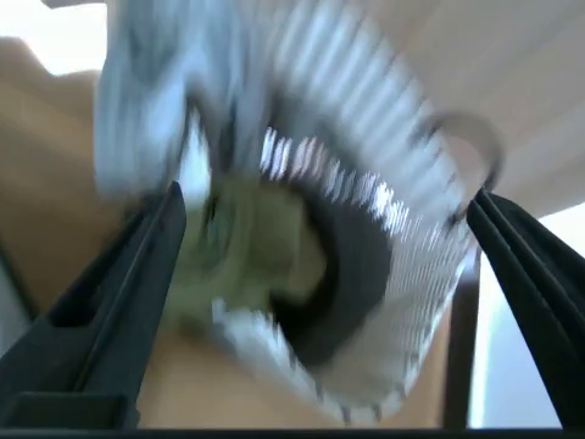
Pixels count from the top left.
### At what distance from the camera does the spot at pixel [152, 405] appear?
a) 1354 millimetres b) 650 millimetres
b

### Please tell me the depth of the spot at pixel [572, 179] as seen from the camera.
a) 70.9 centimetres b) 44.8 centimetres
a

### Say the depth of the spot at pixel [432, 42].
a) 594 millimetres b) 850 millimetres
a

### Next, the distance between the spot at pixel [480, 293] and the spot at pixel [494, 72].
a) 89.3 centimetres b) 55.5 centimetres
b

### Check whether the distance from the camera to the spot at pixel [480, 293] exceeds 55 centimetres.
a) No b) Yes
b

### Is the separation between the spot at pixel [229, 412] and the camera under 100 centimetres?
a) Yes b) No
a

